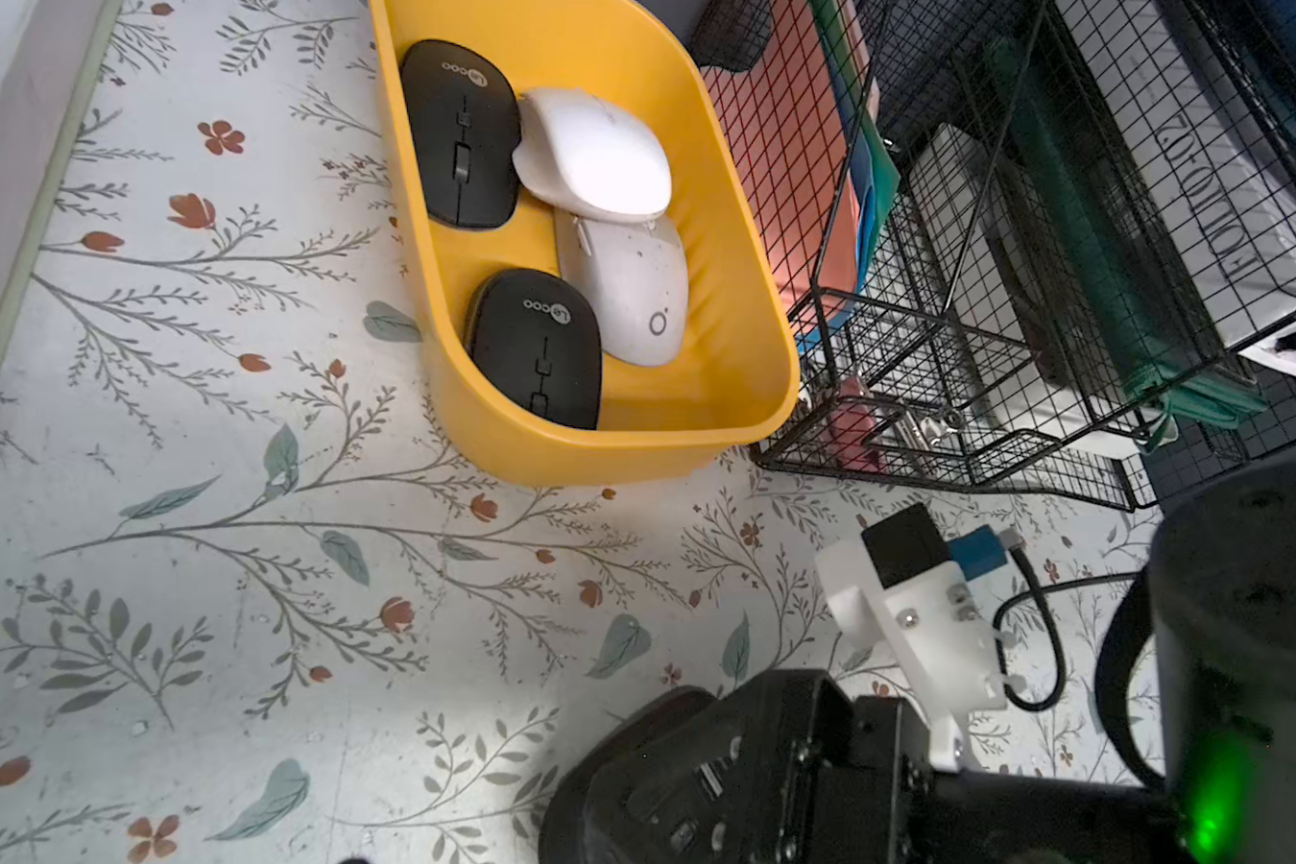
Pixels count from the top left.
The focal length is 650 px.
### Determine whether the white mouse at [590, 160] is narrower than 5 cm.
No

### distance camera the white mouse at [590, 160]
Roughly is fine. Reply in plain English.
About 28 cm.

